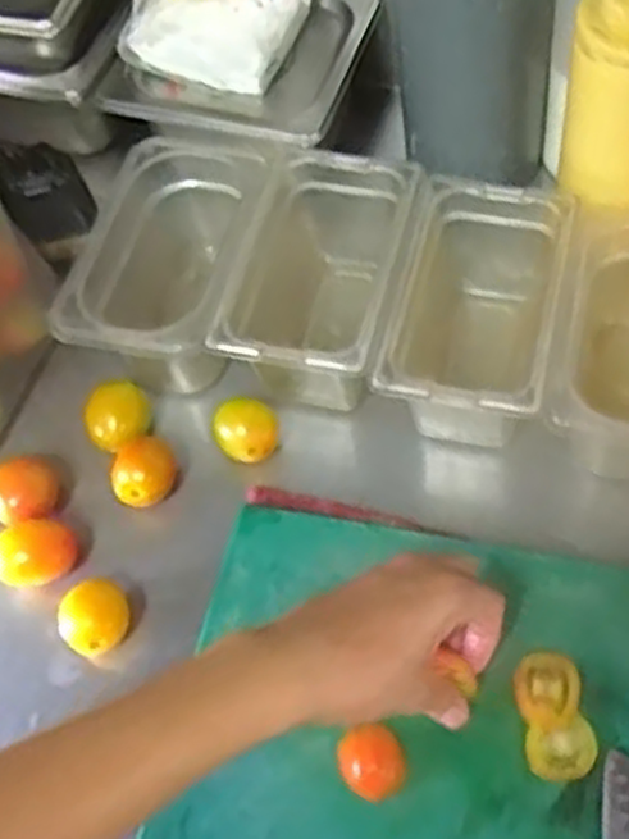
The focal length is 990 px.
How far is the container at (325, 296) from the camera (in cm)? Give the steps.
Edges: (346, 155), (277, 403)
Physical size: about 17.9 cm
Apparent size = sqrt((346 - 277)^2 + (403 - 155)^2) = 257 px
Depth = focal length * physical size / apparent size = 990 * 17.9 / 257 = 69.0 cm
